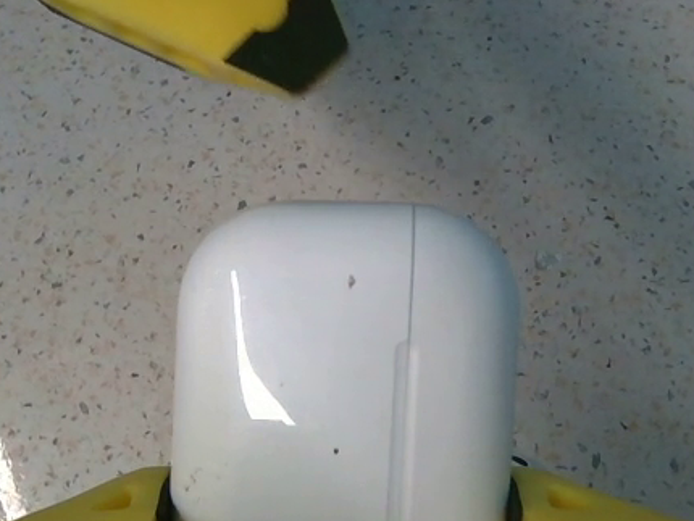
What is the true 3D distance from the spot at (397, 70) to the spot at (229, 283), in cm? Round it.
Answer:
21 cm
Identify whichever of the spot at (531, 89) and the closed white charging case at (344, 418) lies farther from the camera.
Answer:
the spot at (531, 89)
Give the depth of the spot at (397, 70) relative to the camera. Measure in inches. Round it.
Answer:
11 in
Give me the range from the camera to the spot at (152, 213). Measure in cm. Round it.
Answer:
24 cm
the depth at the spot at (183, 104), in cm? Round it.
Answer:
26 cm
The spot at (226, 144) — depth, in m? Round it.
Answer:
0.25 m
